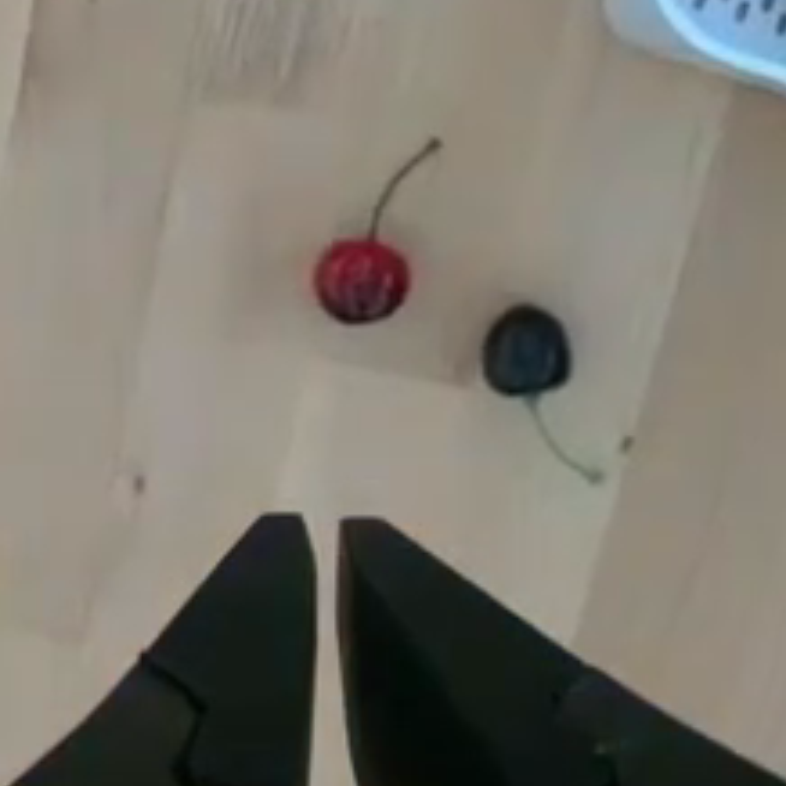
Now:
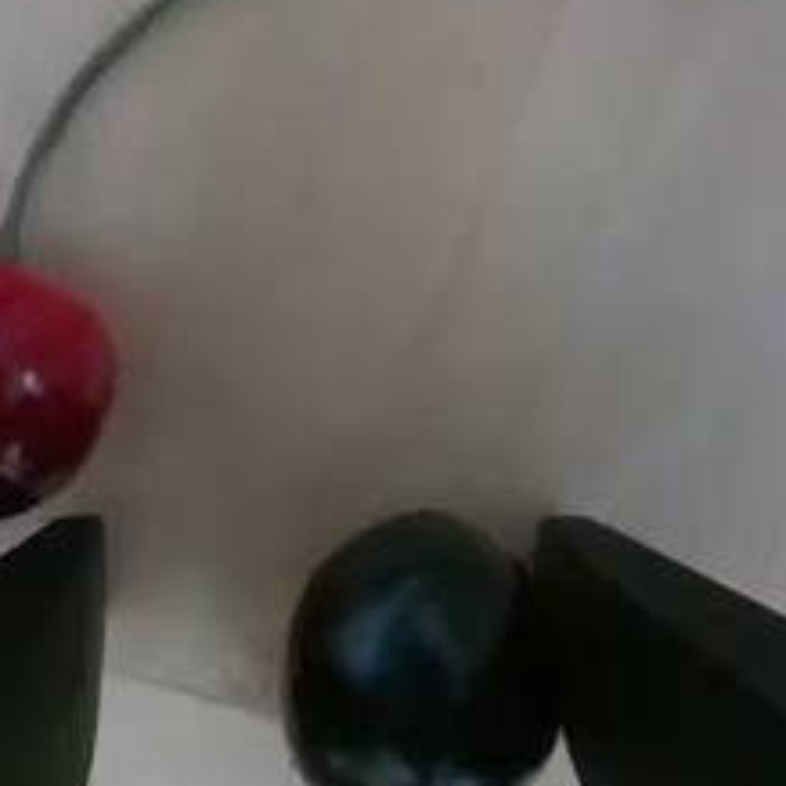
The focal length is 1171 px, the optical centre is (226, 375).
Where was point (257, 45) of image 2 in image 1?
[447, 167]
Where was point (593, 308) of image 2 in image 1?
[565, 244]
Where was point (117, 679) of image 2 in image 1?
[409, 386]
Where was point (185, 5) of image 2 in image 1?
[424, 156]
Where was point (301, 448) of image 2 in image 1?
[469, 299]
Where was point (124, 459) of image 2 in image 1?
[409, 307]
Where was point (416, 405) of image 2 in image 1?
[508, 281]
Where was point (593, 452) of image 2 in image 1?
[570, 293]
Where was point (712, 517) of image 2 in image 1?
[614, 314]
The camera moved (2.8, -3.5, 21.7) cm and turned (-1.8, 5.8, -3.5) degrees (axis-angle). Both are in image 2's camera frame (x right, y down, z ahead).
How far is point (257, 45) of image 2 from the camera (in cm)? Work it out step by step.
Same point in image 1: (447, 167)
Lens distortion: small
Without the rotation = (447, 167) rotated by (1.8, -5.8, 3.5) degrees = (340, 142)
Shift in y = 142 - 45 = 97 px
Pixels from centre = 142 - 375 = -233 px
Depth = (focal length × move down - pixels from centre × move ahead) / shift = (1171 × (-3.5) - (-233) × 21.7) / 97 = (-4098.5 - (-5056.1)) / 97 = 957.6 / 97 = 9.9 cm
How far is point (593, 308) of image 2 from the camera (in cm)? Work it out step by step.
Same point in image 1: (565, 244)
Lens distortion: small
Without the rotation = (565, 244) rotated by (1.8, -5.8, 3.5) degrees = (449, 227)
Shift in x = 449 - 593 = -144 px
Pixels from centre = 449 - 226 = 223 px
Depth = (focal length × move right - pixels from centre × move ahead) / shift = (1171 × 2.8 - 223 × 21.7) / (-144) = (3278.8 - 4839.1) / (-144) = -1560.3 / (-144) = 10.8 cm
